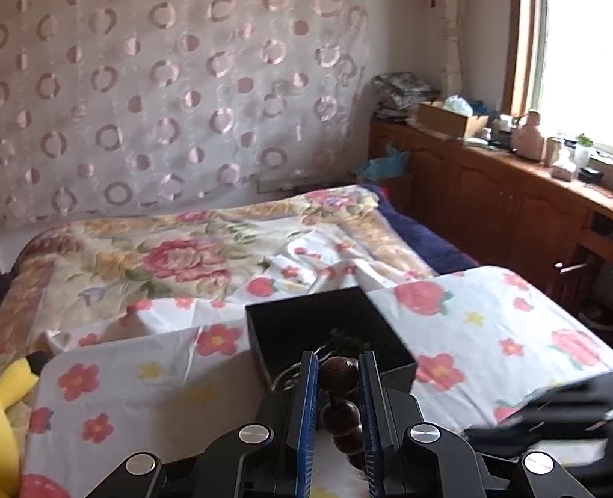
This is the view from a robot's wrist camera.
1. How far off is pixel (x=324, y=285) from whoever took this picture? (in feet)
2.7 feet.
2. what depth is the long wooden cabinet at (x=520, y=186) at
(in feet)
4.6 feet.
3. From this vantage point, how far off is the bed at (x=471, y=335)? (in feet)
1.3 feet.
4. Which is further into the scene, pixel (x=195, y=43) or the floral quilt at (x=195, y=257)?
Pixel (x=195, y=43).
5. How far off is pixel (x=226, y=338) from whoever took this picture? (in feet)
1.3 feet.
